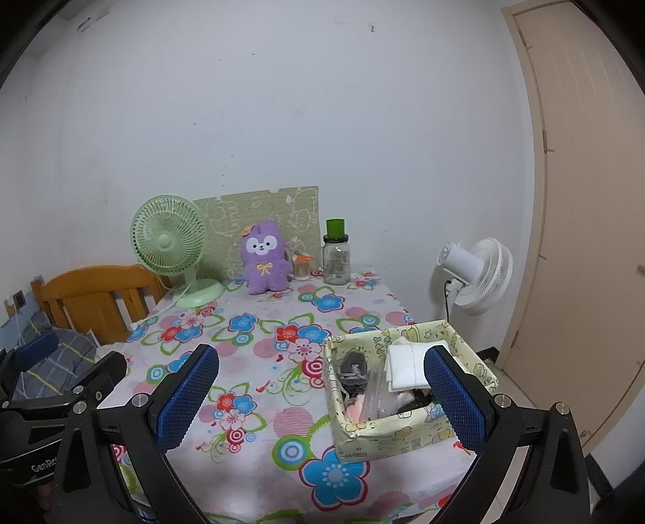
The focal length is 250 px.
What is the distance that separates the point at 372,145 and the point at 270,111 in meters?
0.35

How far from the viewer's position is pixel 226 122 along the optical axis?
2.082 feet

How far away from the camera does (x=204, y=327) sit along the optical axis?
551 millimetres

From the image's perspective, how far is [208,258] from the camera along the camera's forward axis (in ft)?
2.61

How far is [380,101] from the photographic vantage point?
66.5 centimetres

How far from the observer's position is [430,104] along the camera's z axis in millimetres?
677

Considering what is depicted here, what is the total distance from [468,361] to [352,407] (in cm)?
16.9

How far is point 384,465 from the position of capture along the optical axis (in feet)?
0.77

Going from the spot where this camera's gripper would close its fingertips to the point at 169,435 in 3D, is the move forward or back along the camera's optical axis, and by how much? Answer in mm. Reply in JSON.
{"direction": "back", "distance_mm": 70}

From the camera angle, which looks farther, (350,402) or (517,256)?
(517,256)

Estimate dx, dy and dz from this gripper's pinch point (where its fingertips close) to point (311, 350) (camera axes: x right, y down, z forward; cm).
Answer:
(-1.9, 10.7, 33.7)

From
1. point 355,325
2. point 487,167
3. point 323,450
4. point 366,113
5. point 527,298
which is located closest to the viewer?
point 323,450

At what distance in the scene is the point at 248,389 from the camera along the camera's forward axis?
376mm

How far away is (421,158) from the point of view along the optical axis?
0.76 metres

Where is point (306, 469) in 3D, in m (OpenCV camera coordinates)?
(-0.018, 0.241, 0.240)

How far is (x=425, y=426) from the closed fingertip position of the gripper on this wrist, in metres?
0.18

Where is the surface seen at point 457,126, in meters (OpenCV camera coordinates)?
(0.524, -0.572, 0.714)

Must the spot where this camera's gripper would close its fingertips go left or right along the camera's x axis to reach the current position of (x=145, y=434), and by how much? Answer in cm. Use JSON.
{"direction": "left", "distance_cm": 5.3}

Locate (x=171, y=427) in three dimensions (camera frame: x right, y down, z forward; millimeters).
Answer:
(-51, 52, 62)

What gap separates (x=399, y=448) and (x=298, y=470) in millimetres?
126

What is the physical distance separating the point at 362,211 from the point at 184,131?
66.3cm

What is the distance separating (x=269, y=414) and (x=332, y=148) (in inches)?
28.94

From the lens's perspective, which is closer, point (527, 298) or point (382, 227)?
point (382, 227)

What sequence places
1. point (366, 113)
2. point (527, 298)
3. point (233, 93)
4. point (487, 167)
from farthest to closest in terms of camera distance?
point (527, 298)
point (487, 167)
point (366, 113)
point (233, 93)

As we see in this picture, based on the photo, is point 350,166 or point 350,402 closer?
point 350,402

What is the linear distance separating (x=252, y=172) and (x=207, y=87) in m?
0.36

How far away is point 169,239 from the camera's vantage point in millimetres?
526
